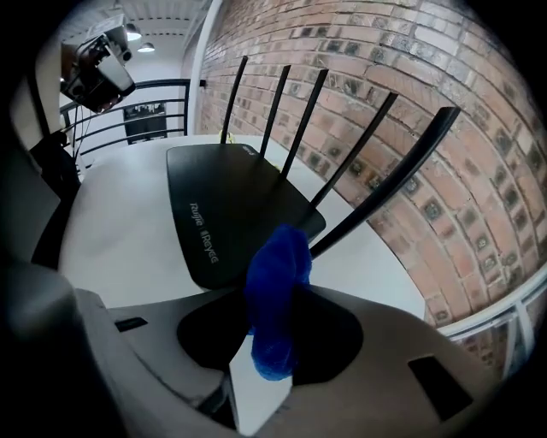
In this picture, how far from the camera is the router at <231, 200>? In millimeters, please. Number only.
151
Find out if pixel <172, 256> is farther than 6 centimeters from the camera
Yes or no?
Yes.
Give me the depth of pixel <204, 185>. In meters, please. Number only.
0.155
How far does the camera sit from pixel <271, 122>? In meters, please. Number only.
0.228
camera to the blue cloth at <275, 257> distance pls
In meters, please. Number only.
0.094
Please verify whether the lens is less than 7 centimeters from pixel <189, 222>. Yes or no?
No.
